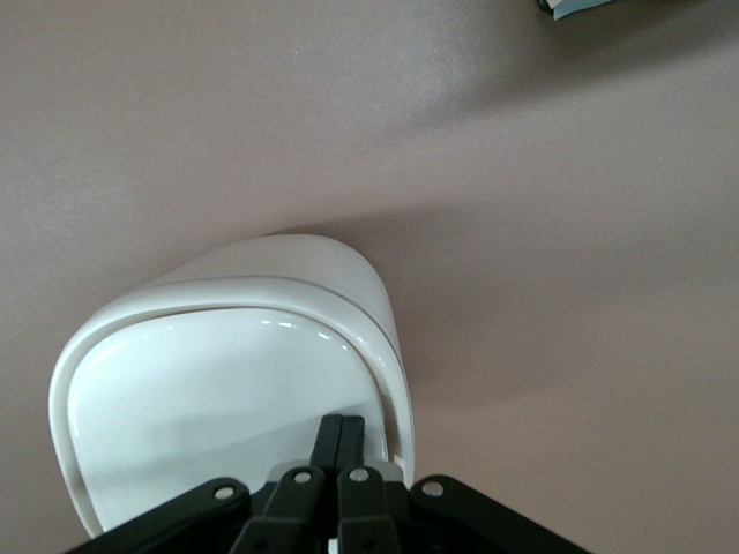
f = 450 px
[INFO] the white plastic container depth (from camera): 144 mm
